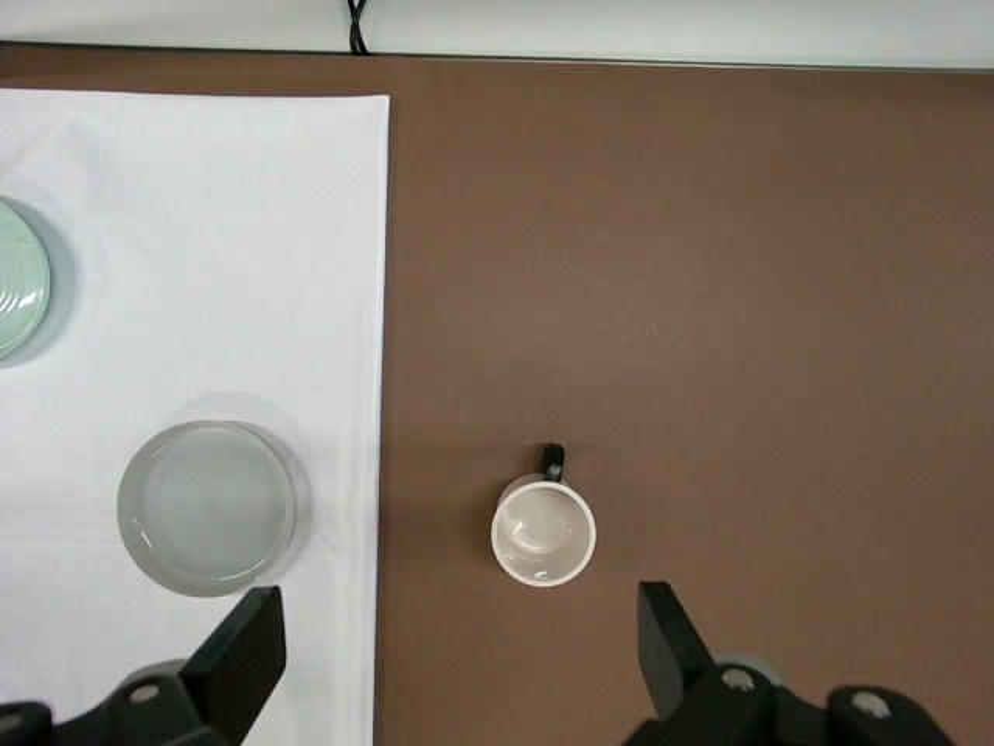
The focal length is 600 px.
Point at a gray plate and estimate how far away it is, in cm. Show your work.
Location: (205, 508)
Edge pixels: (117, 508), (294, 508)
Size in pixels = 294 - 117 = 177 px
Physical size: about 19.3 cm
Depth = focal length * physical size / size in pixels = 600 * 19.3 / 177 = 65.4 cm
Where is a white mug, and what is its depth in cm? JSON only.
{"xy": [542, 530], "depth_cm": 62.8}
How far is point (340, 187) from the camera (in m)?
0.634
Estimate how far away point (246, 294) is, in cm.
63.7
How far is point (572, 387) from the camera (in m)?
0.631
